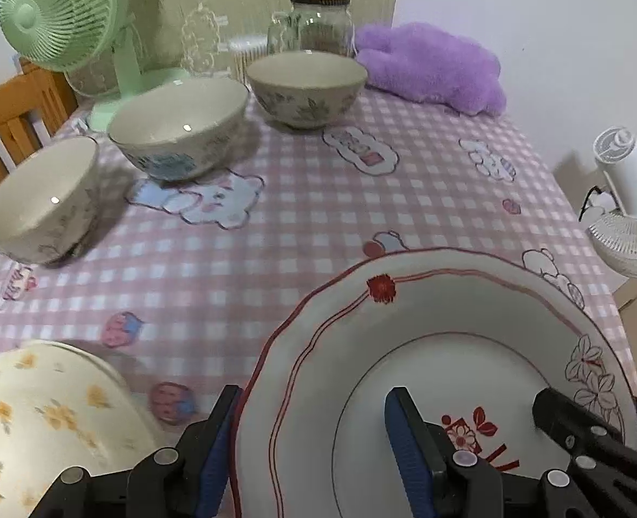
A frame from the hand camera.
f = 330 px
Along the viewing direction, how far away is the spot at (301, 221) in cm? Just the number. 26.2
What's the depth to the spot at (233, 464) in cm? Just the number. 8.3
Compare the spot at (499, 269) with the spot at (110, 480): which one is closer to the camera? spot at (110, 480)
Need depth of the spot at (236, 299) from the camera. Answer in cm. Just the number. 21.7
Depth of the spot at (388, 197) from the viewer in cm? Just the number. 28.7
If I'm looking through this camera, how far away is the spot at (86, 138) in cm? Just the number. 22.0
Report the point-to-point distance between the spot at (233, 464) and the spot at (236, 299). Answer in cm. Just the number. 14.1
